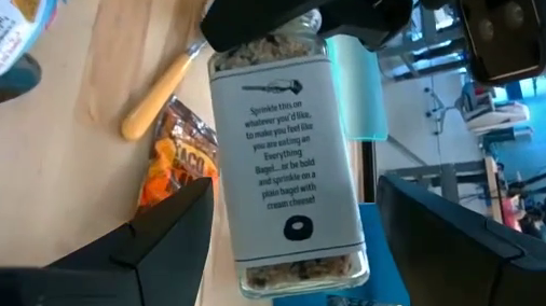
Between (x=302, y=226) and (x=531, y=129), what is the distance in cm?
502.0

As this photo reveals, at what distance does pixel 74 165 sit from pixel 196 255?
184mm

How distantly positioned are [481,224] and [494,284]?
15 millimetres

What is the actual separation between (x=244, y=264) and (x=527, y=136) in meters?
5.002

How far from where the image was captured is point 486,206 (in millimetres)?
3013

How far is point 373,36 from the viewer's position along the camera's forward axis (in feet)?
0.574

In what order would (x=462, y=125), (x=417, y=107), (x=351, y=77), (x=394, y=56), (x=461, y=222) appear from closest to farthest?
(x=461, y=222) < (x=351, y=77) < (x=394, y=56) < (x=417, y=107) < (x=462, y=125)

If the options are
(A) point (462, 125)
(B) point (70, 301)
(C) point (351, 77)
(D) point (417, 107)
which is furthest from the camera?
(A) point (462, 125)

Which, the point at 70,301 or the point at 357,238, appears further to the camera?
the point at 357,238

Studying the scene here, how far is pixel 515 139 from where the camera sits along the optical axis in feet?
13.699

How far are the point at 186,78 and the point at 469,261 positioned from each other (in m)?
0.293

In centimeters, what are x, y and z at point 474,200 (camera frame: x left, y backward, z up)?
(-175.5, -308.1, -41.7)

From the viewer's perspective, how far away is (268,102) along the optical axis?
113 millimetres

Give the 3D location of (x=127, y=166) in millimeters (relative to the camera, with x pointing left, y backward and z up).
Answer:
(109, -264, -10)

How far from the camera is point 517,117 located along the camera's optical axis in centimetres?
414.3

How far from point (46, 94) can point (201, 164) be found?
12.8cm

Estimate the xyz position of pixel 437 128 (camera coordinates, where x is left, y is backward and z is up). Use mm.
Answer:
(-2087, -4447, 311)

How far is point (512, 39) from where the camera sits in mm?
136

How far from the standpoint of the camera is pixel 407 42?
339.1 cm

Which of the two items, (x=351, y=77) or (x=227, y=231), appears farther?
(x=351, y=77)

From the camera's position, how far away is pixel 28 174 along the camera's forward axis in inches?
8.29

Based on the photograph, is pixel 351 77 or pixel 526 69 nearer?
pixel 526 69

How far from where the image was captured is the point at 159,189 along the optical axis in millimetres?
262
